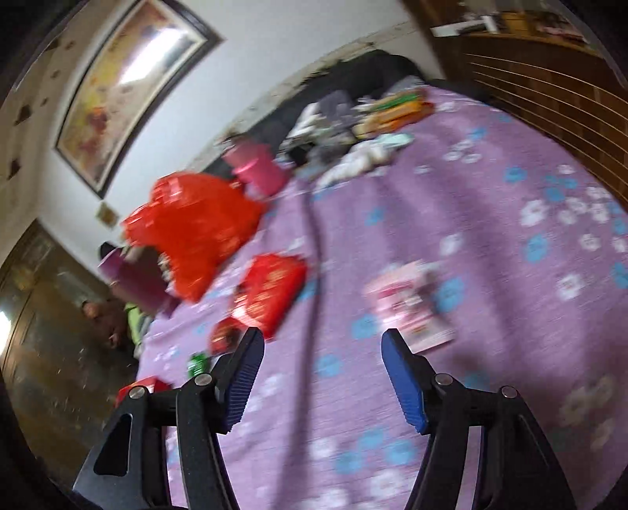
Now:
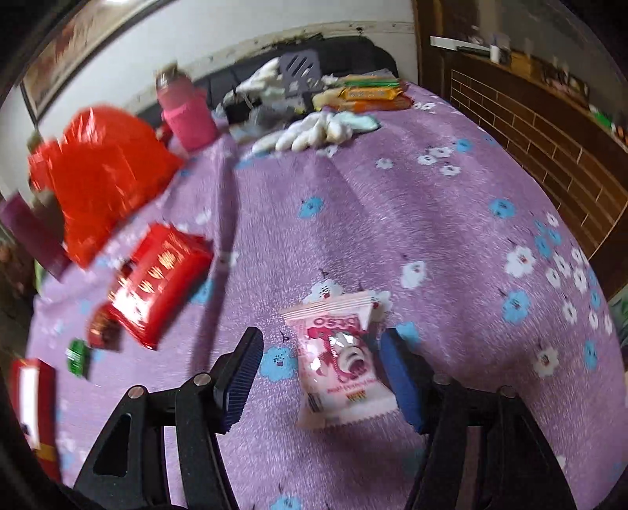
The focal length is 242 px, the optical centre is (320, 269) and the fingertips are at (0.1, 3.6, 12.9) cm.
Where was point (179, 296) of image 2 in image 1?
[288, 299]
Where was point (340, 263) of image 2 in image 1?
[401, 249]
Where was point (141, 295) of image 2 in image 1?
[258, 305]
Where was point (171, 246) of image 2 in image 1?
[275, 267]
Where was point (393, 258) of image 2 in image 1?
[437, 236]
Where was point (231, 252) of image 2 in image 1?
[323, 261]
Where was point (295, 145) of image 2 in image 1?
[352, 173]
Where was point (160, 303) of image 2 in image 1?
[274, 307]
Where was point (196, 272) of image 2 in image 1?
[298, 280]
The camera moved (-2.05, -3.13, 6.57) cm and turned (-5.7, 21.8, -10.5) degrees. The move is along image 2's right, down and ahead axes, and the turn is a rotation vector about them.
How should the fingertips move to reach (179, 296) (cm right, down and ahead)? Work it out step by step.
Same point in image 1: (288, 299)
Lens distortion: too large to triangulate
Estimated depth ≈ 17.6 cm
Right of the camera ≈ -11.7 cm
Down from the camera ≈ 2.2 cm
Offset = (right, down, depth) − fingertips = (-11.7, 2.2, 17.6) − (0.1, 3.6, 12.9) = (-11.8, -1.4, 4.7) cm
If I closed now, would that point be between the fingertips? no
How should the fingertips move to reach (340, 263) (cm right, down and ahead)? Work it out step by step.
Same point in image 1: (401, 249)
Lens distortion: small
With the camera's turn undone = (401, 249) rotated by (5.7, -21.8, 10.5) degrees = (311, 232)
Shift in y = 232 − 263 = -31 px
Pixels from centre = 232 − 269 = -37 px
Depth = (focal length × move down − pixels from centre × move ahead) ÷ shift = (242 × (-3.13) − (-37) × 6.57) ÷ (-31) = (-757.46 − (-243.09)) ÷ (-31) = -514.37 ÷ (-31) = 16.6 cm
Right of the camera = (x − centre x) × depth ÷ focal length = (340 − 320) × 16.6 ÷ 242 = 1.4 cm
Down from the camera = (y − centre y) × depth ÷ focal length = (263 − 269) × 16.6 ÷ 242 = -0.4 cm
Offset = (right, down, depth) − fingertips = (1.4, -0.4, 16.6) − (0.1, 3.6, 12.9) = (1.3, -4.0, 3.7) cm
If I closed now, would that point be between the fingertips? no
